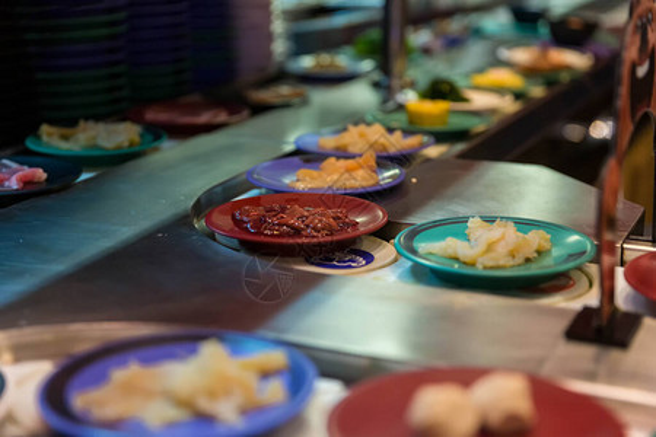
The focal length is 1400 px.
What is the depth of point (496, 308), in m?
1.033
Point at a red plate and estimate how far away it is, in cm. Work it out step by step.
Location: (311, 200)
Opposite edges: (206, 220), (387, 214)
Apparent span = sqrt((387 - 206)^2 + (220 - 214)^2) = 181 px
Actual span: about 15.5 cm
Distance from the camera = focal length * actual span / apparent span = 1400 * 15.5 / 181 = 119.9 cm
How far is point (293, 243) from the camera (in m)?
1.137
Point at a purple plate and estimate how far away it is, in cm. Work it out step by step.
Location: (295, 163)
Opposite edges: (247, 174), (404, 178)
Apparent span = sqrt((404 - 247)^2 + (178 - 174)^2) = 157 px
Actual span: about 15.2 cm
Distance from the camera = focal length * actual span / apparent span = 1400 * 15.2 / 157 = 135.5 cm
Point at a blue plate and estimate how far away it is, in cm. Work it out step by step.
Location: (496, 277)
Opposite edges: (397, 249), (594, 255)
Apparent span = sqrt((594 - 397)^2 + (255 - 249)^2) = 197 px
Actual span: about 15.4 cm
Distance from the camera = focal length * actual span / apparent span = 1400 * 15.4 / 197 = 109.4 cm
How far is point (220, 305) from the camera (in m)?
1.042
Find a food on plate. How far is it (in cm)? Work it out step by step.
Location: (188, 388)
Opposite edges: (75, 402), (287, 366)
Apparent span = sqrt((287 - 75)^2 + (402 - 366)^2) = 215 px
Actual span: about 13.5 cm
Distance from the camera = focal length * actual span / apparent span = 1400 * 13.5 / 215 = 87.9 cm
